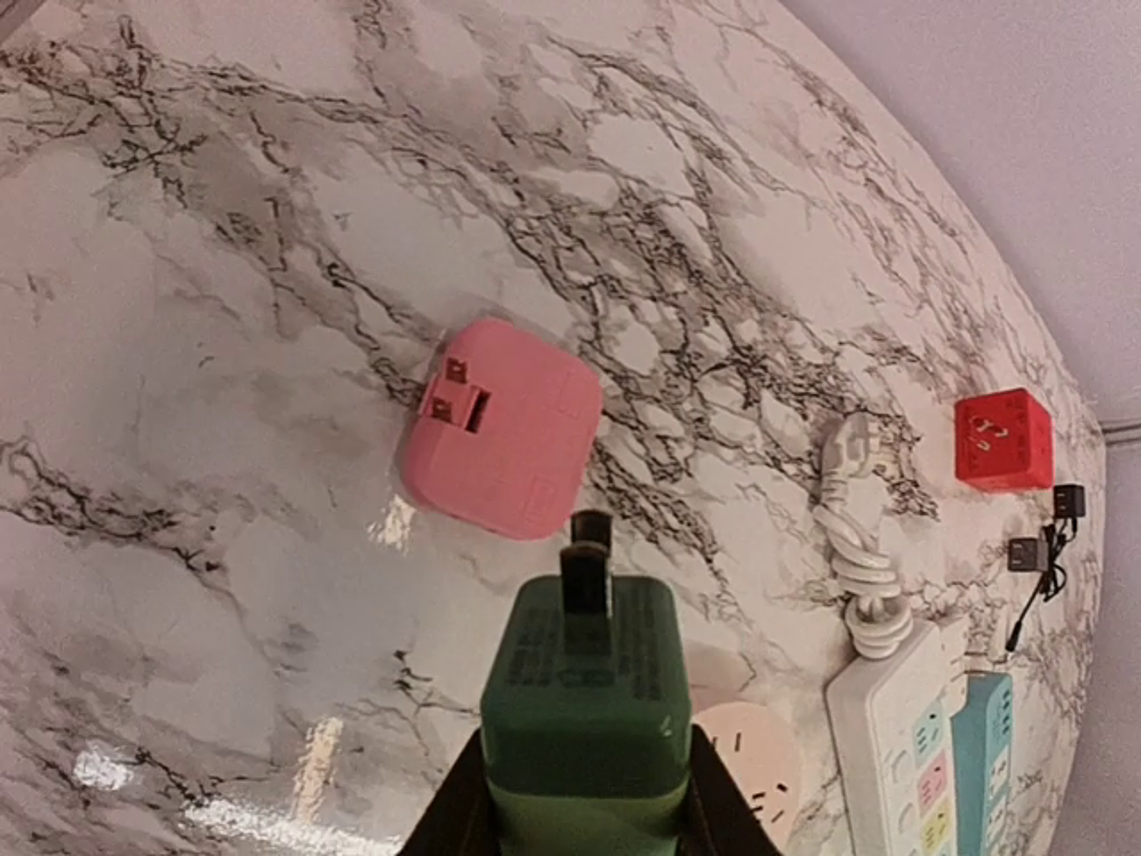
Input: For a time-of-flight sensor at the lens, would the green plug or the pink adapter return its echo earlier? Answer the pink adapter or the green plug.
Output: the green plug
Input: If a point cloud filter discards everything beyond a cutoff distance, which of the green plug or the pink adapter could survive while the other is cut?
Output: the green plug
